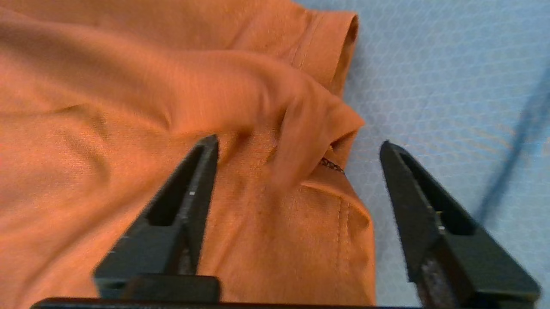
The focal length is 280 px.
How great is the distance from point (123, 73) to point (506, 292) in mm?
175

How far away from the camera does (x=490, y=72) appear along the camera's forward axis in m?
0.174

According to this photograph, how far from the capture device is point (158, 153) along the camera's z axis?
0.541ft

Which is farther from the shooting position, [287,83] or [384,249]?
[384,249]

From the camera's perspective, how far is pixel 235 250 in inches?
6.27

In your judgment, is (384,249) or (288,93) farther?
(384,249)

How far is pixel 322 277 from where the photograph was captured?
0.152 m

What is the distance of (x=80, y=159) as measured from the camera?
0.165m

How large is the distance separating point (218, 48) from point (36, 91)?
0.340 feet

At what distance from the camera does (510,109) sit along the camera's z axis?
173 millimetres

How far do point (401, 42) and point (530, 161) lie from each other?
111 millimetres

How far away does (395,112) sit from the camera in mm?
183

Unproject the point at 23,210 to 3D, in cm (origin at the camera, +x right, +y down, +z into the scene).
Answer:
(-15.0, 3.3, 16.6)

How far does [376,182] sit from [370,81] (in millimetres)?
67

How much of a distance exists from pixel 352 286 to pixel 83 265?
0.156 meters

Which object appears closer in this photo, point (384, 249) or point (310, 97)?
point (310, 97)

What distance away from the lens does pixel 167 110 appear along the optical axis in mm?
152

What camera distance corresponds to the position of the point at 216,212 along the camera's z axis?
163 millimetres

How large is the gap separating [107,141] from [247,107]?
0.089 meters

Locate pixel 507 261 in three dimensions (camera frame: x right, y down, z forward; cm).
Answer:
(5.7, 2.6, 6.7)

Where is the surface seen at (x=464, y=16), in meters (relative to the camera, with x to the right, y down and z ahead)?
(0.121, -0.088, 0.173)
